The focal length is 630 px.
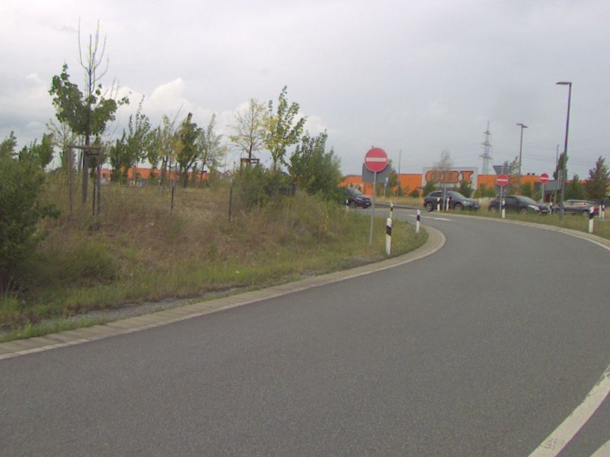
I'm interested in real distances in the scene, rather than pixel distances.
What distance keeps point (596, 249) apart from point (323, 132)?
20.2m

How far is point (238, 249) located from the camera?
58.3 feet

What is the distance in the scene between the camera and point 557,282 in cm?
1308

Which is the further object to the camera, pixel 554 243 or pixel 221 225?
pixel 554 243

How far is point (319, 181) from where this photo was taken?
37.0 metres

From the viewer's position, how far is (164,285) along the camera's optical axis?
430 inches

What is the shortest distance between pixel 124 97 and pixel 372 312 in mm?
9270

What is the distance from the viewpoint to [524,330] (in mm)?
8314

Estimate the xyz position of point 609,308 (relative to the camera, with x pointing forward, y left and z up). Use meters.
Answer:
(10.20, -4.40, -1.13)

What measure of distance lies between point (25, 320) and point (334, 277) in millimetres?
7382

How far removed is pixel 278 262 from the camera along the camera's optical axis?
53.8ft

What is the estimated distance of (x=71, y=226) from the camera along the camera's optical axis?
14.1m

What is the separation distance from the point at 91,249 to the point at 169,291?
3.24 m

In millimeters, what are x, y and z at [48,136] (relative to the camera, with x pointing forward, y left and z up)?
(30236, 13024, 4527)

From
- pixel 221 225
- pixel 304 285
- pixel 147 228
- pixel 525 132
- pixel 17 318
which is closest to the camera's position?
pixel 17 318

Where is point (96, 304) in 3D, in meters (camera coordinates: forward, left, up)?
(9.51, 3.27, -1.15)

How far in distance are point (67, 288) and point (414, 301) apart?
6178mm

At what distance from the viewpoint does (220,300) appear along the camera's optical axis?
397 inches

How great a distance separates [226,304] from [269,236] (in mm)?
10188

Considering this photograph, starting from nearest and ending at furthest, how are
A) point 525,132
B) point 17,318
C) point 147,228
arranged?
point 17,318 < point 147,228 < point 525,132

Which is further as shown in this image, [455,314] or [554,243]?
[554,243]

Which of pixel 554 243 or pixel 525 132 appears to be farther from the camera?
pixel 525 132

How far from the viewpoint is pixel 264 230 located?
20.4m
